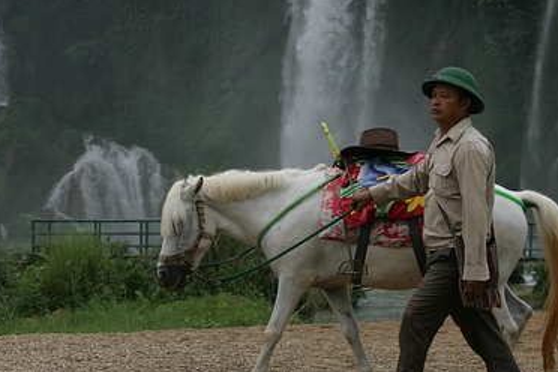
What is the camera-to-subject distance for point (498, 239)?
8426 mm

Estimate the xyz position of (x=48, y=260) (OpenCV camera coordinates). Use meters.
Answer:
(-2.93, 0.94, 17.03)

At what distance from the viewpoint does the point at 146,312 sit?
48.3 ft

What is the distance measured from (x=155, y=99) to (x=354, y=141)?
30.7 ft

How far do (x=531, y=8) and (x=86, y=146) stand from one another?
1555 cm

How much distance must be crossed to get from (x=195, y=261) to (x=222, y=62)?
3488 centimetres

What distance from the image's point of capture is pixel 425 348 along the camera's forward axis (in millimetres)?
7589

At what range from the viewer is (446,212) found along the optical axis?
7.62 m

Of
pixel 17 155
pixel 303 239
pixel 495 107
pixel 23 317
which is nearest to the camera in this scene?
pixel 303 239

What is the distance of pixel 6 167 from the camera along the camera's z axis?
42988 mm

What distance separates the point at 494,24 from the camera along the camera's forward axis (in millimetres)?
36748

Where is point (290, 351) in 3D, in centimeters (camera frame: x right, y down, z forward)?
(9, 134, 1079)

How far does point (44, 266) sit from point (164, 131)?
26.4m

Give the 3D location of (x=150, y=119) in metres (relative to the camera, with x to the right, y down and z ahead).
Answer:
(-4.24, -2.21, 44.11)

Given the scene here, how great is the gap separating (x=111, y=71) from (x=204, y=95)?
158 inches

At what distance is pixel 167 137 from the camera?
4342 cm

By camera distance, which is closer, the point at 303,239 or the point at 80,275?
the point at 303,239

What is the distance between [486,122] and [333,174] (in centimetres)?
2872

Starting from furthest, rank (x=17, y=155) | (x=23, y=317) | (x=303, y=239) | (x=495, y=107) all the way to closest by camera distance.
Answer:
(x=17, y=155), (x=495, y=107), (x=23, y=317), (x=303, y=239)

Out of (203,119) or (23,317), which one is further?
(203,119)

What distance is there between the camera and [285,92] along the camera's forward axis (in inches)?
1595

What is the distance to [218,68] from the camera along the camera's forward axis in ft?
144

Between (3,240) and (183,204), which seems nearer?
(183,204)
